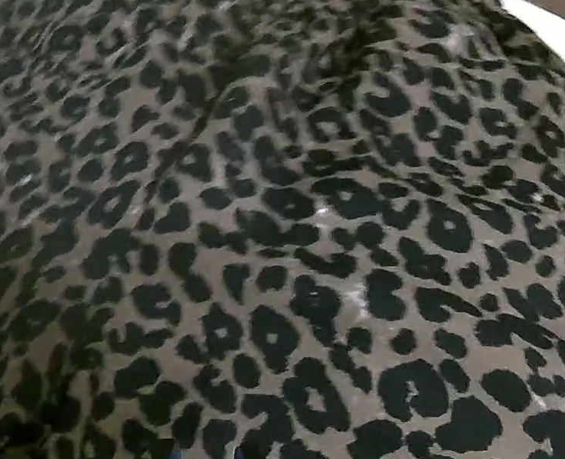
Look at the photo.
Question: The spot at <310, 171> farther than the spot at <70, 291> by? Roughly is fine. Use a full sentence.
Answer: Along the optical axis, the spot at <310, 171> lies beyond the spot at <70, 291> by 2 in.

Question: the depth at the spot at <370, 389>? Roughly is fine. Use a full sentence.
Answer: Relative to the camera, the spot at <370, 389> sits at a depth of 9 in.

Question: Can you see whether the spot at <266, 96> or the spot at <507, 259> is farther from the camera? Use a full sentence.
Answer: Measured from the camera, the farther of the spot at <266, 96> and the spot at <507, 259> is the spot at <266, 96>.

